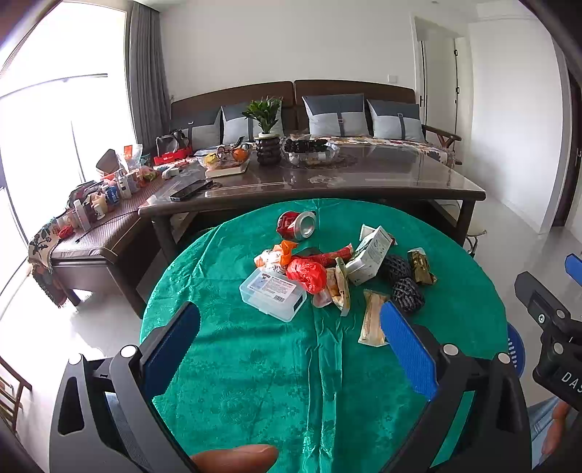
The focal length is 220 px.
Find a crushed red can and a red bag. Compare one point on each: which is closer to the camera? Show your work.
Crushed red can: pixel (294, 225), depth ≈ 45.0 cm
Red bag: pixel (308, 273), depth ≈ 29.1 cm
Depths: 29.1 < 45.0
Closer to the camera: red bag
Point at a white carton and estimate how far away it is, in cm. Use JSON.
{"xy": [366, 260], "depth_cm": 33.5}
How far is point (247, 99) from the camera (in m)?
1.827
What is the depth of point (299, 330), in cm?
29.3
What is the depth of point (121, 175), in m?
0.924
